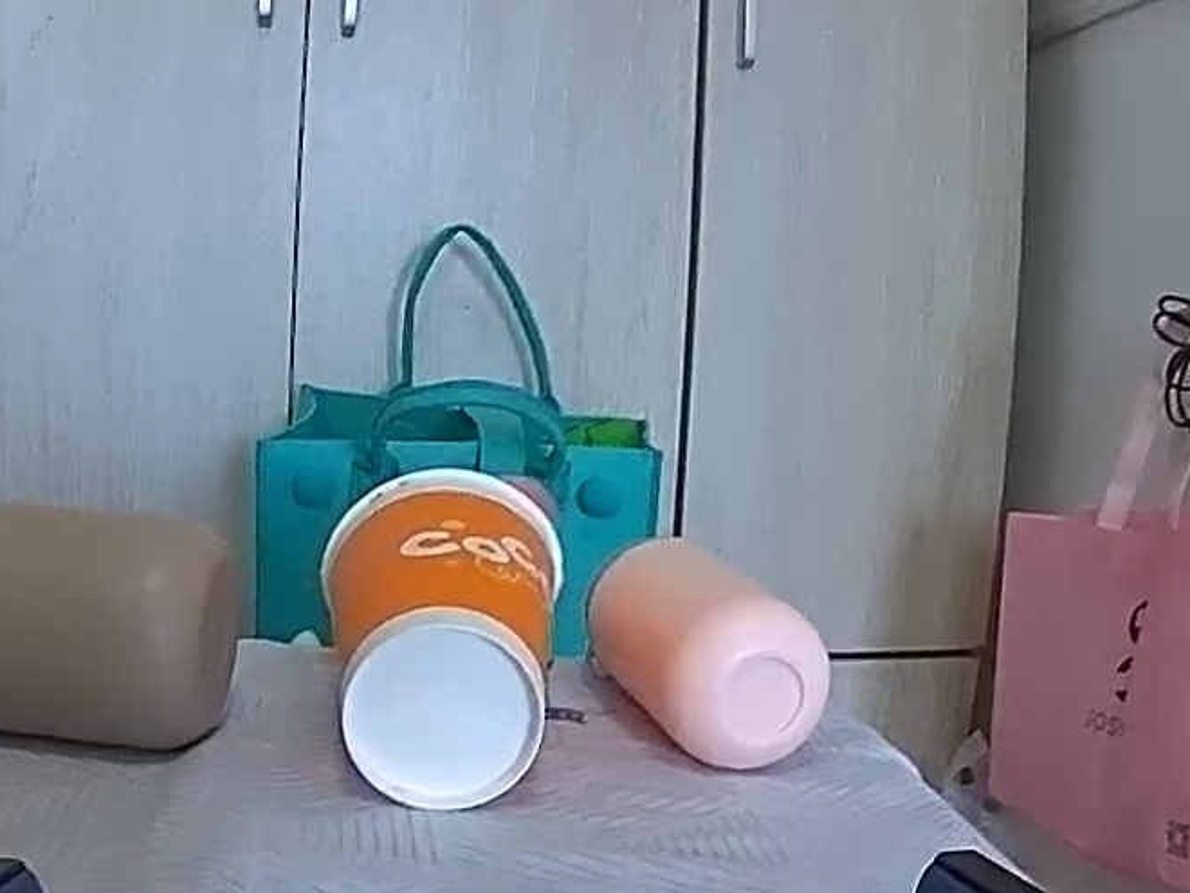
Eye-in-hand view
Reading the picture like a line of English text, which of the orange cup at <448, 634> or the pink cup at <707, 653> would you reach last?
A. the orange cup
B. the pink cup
B
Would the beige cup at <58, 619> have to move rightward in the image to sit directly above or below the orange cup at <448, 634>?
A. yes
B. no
A
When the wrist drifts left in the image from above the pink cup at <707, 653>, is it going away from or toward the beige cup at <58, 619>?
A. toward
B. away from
A
